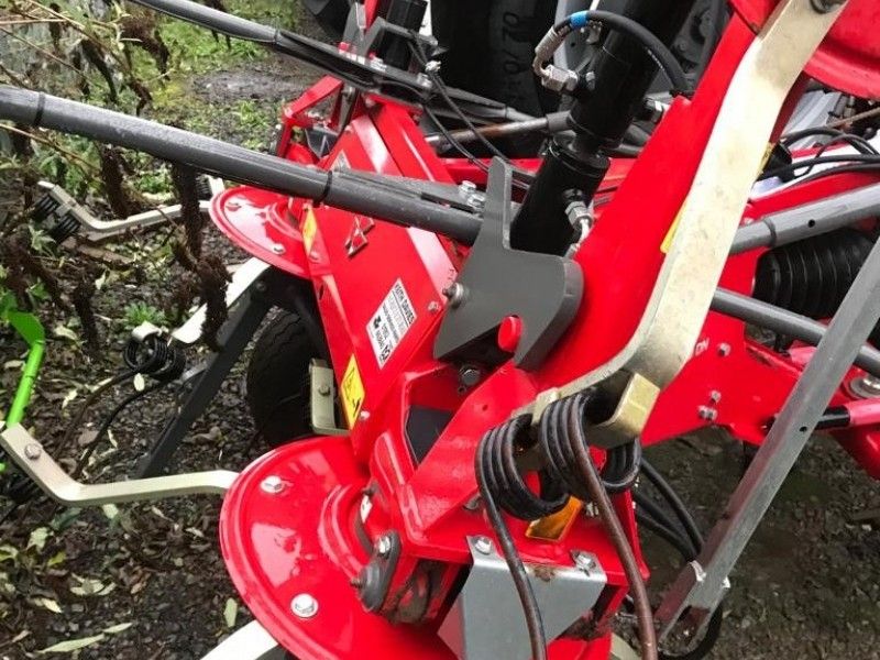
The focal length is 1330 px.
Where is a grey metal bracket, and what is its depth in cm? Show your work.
Location: (508, 287)
Edge pixels: (508, 166), (515, 362)
Apparent size = sqrt((515 - 508)^2 + (362 - 166)^2) = 196 px
True size ≈ 24.3 cm
Depth = focal length * true size / apparent size = 1330 * 24.3 / 196 = 164.9 cm
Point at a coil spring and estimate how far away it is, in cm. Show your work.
Location: (549, 461)
Edge pixels: (483, 470), (640, 449)
Apparent size = sqrt((640 - 483)^2 + (470 - 449)^2) = 158 px
True size ≈ 16.9 cm
Depth = focal length * true size / apparent size = 1330 * 16.9 / 158 = 142.3 cm
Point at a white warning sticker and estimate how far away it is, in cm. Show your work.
Location: (391, 322)
Edge pixels: (378, 364), (403, 283)
Apparent size = sqrt((403 - 378)^2 + (364 - 283)^2) = 85 px
True size ≈ 12.6 cm
Depth = focal length * true size / apparent size = 1330 * 12.6 / 85 = 197.2 cm
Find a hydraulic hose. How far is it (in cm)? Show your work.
Location: (619, 26)
Edge pixels: (548, 32), (678, 61)
Apparent size = sqrt((678 - 548)^2 + (61 - 32)^2) = 133 px
True size ≈ 15.4 cm
Depth = focal length * true size / apparent size = 1330 * 15.4 / 133 = 154.0 cm
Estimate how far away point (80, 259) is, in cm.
302.2
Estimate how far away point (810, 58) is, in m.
1.341
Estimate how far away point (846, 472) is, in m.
3.049
